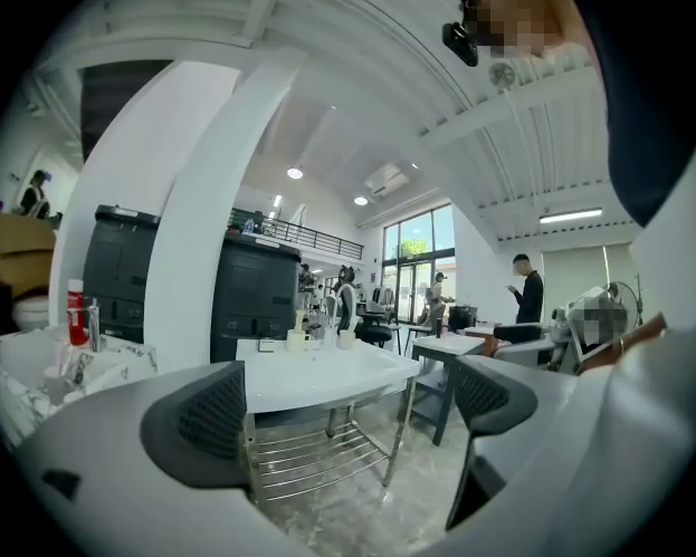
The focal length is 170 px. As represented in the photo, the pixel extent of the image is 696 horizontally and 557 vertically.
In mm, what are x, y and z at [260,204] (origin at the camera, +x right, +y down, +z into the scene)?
(-3153, -2671, 5465)

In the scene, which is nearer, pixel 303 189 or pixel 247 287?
pixel 247 287

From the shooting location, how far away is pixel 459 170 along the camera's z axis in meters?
1.79

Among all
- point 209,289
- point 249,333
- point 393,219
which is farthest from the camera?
point 393,219

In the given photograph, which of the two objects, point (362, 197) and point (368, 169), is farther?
point (362, 197)

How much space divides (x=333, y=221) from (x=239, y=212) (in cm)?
370.5

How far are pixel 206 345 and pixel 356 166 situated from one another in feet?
20.91

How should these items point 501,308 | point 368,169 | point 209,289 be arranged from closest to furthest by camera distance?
point 209,289 → point 501,308 → point 368,169

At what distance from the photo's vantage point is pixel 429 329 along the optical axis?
2.29m

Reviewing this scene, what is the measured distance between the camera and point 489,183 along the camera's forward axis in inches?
72.53

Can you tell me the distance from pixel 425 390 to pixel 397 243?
6.35 meters

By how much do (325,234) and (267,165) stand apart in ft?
11.37

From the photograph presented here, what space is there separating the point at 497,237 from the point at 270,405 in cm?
518.6

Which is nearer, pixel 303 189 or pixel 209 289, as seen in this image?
pixel 209 289

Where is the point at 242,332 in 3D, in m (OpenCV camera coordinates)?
(-0.547, 0.277, 0.777)

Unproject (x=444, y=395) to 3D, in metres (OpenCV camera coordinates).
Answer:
(0.675, 0.831, 0.944)

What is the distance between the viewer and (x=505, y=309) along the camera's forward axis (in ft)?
10.59

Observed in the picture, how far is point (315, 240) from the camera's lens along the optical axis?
21.925 feet

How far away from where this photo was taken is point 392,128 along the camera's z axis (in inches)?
51.52

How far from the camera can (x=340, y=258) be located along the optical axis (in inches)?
282.97

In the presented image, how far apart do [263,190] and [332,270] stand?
13.633 feet

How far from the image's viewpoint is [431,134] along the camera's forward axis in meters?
1.36

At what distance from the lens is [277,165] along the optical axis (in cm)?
528.3
